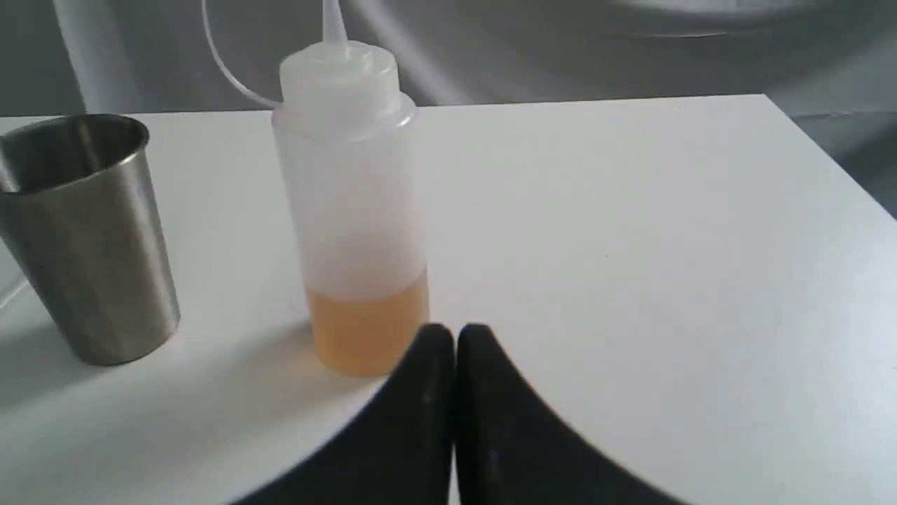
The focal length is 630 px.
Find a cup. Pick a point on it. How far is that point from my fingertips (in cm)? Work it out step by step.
Where the fingertips would meet: pixel (462, 376), depth ≈ 12.1 cm
Cup: pixel (87, 238), depth ≈ 31.0 cm
Forward = object depth - fingertip depth = 31.0 - 12.1 = 18.9 cm
Right of the fingertips ≈ -18.1 cm
Down from the fingertips ≈ -2.7 cm
Total distance = √(forward² + right² + down²) = √(18.9² + (-18.1)² + (-2.7)²) = 26.3 cm
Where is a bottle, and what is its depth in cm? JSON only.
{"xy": [353, 211], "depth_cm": 29.1}
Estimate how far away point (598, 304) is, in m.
0.42
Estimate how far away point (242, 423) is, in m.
0.32
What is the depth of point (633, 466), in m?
0.31
